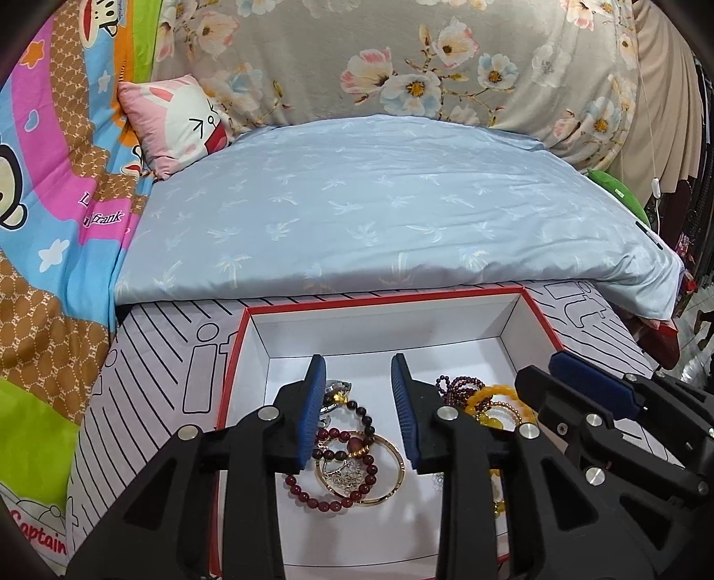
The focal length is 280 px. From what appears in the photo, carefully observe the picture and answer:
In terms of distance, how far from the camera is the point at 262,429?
0.069 meters

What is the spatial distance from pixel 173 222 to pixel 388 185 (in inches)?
14.24

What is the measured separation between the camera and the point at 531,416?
17.5 cm

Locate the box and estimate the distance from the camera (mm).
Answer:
(384, 308), 204 mm

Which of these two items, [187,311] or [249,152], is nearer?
[187,311]

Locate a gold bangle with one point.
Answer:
(393,473)

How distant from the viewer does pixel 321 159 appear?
54.9cm

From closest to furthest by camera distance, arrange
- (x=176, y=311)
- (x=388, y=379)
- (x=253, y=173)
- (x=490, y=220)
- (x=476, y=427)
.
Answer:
(x=476, y=427)
(x=388, y=379)
(x=176, y=311)
(x=490, y=220)
(x=253, y=173)

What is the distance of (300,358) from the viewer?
0.233 m

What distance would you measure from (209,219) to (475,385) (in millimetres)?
398

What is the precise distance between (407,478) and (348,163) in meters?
0.539

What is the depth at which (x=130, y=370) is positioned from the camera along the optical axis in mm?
208

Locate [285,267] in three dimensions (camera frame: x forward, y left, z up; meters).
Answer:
(0.273, 0.073, 0.022)

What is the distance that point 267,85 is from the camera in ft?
2.330

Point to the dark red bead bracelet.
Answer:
[335,473]

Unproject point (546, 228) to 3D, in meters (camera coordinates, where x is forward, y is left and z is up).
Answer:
(0.348, -0.297, 0.096)

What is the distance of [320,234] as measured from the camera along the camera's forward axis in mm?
317

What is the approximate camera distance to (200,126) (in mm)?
618

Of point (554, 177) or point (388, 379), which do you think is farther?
point (554, 177)

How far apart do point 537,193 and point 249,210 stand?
553 millimetres
